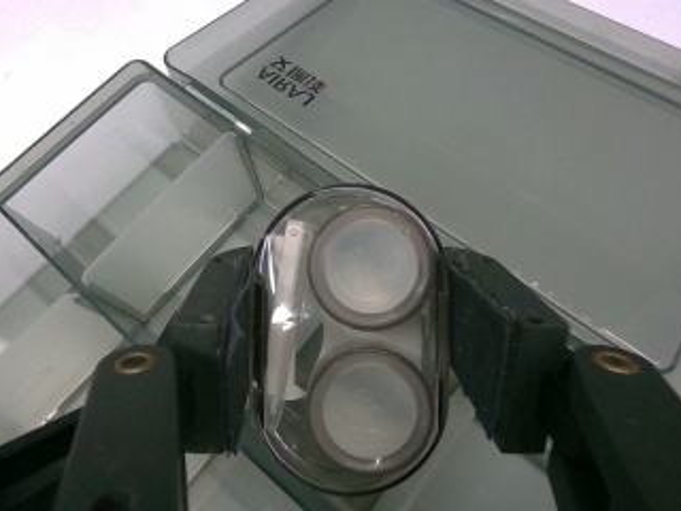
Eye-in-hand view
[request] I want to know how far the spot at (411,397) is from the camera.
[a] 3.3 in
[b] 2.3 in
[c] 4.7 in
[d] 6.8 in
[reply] [a]
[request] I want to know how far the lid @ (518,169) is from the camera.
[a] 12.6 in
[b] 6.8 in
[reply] [b]
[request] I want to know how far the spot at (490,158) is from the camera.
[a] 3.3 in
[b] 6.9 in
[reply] [b]
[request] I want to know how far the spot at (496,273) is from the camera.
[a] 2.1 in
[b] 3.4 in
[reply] [b]
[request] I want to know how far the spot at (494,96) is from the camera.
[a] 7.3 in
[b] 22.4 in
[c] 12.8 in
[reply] [a]
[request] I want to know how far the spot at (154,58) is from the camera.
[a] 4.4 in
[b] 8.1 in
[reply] [b]
